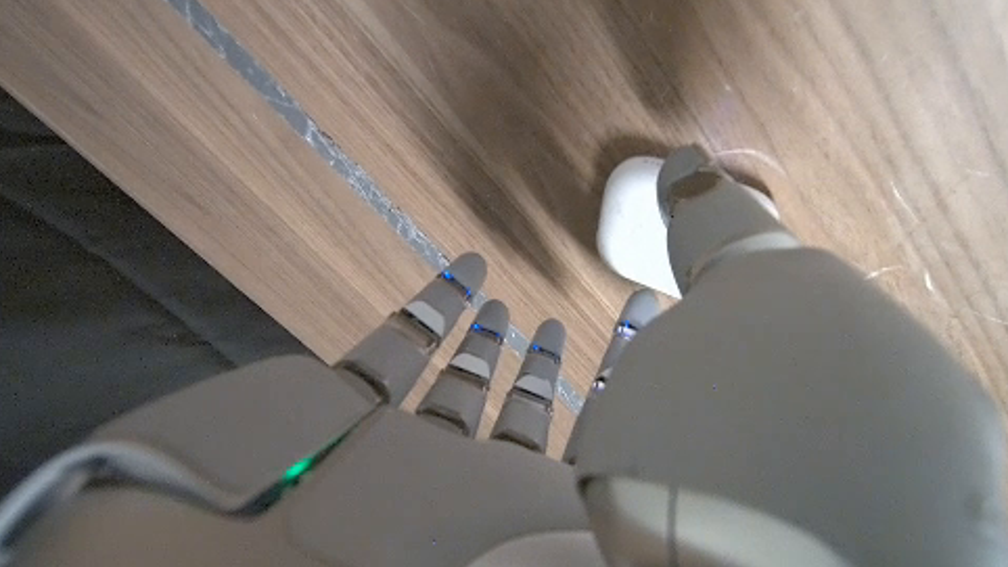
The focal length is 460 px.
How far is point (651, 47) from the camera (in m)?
0.137
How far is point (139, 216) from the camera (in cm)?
39.0
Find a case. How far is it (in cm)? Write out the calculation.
Location: (632, 220)
Endpoints: (624, 163), (639, 283)
Size in pixels = sqrt((639 - 624)^2 + (283 - 163)^2) = 121 px
Actual size ≈ 4.0 cm
Depth = focal length * actual size / size in pixels = 460 * 4.0 / 121 = 15.2 cm
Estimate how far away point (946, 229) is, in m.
0.136
